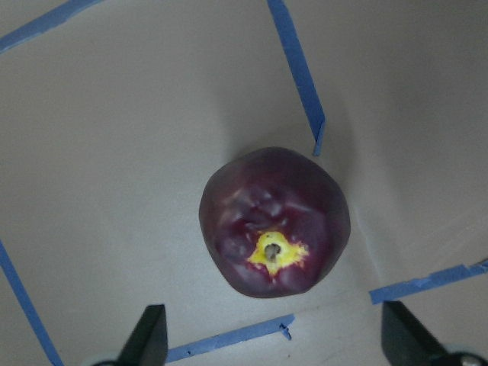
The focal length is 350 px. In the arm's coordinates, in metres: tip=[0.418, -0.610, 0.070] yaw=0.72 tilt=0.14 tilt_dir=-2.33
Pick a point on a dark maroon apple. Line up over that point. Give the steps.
Dark maroon apple: at (275, 224)
Spot straight below the gripper: (279, 258)
Gap right in the image ≈ 0.002 m
Gap up in the image ≈ 0.041 m
Image right, in the arm's axes = (cos(yaw), sin(yaw)) = (cos(0.72), sin(0.72)) = (0.752, 0.659)
Image up, in the arm's axes = (-sin(yaw), cos(yaw)) = (-0.659, 0.752)
Move = gap right · image right + gap up · image up = 0.002 · (0.752, 0.659) + 0.041 · (-0.659, 0.752) = (-0.026, 0.032) m
New position = tip + move = (0.418, -0.610) + (-0.026, 0.032) = (0.392, -0.578) m
Length of the move = √((-0.026)² + 0.032²) = 0.041 m
Lined up already (within 0.02 m)? 0.041 ≥ 0.02, so no
